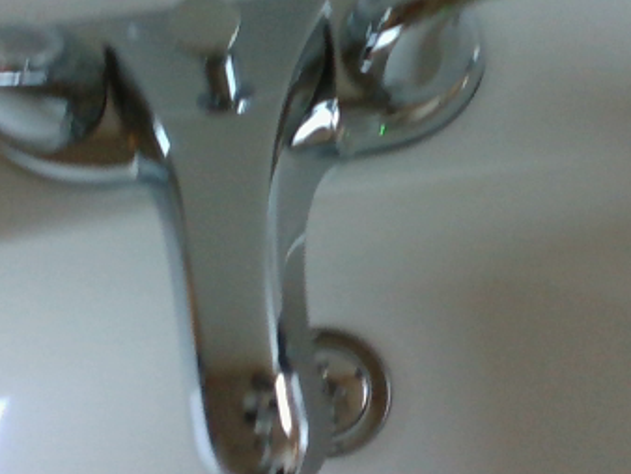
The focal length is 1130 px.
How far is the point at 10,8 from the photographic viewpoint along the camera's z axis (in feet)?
1.04

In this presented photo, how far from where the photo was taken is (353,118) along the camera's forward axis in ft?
0.99

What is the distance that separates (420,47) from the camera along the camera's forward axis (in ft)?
0.97

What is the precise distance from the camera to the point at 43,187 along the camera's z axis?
0.32 metres

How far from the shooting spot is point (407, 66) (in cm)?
29.7

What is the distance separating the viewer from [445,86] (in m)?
0.31
